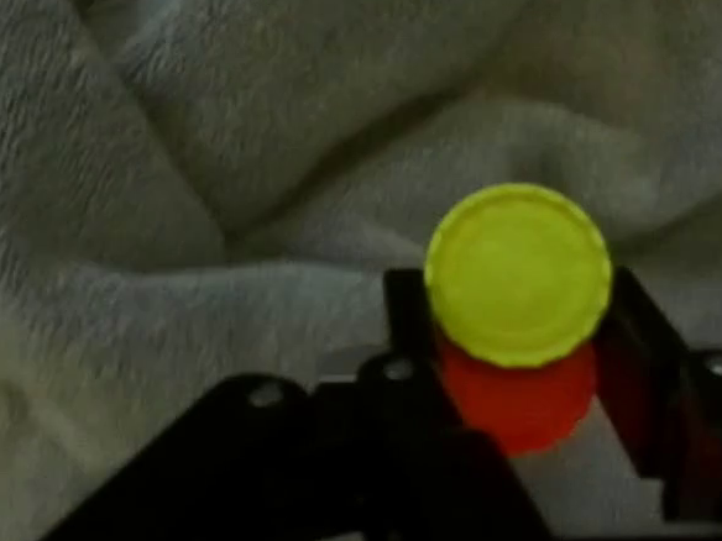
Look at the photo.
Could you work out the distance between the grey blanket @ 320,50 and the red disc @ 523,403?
0.109 metres.
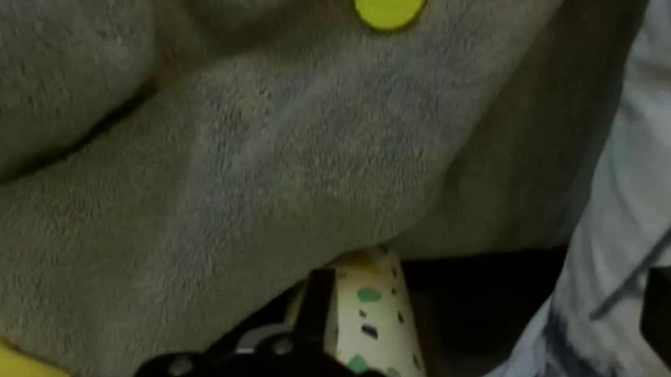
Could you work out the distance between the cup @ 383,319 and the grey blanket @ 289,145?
0.094 metres.
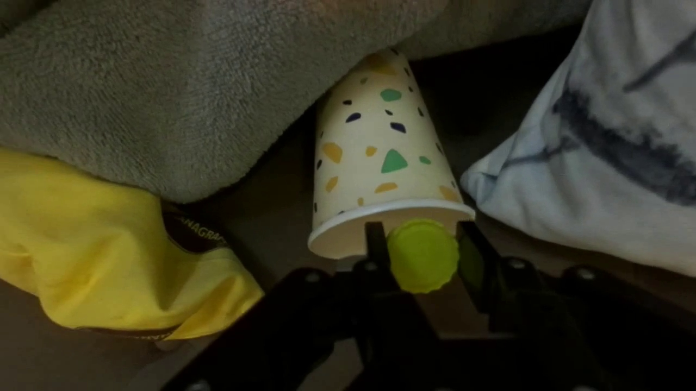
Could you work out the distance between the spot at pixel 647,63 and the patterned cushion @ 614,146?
0.035 metres.
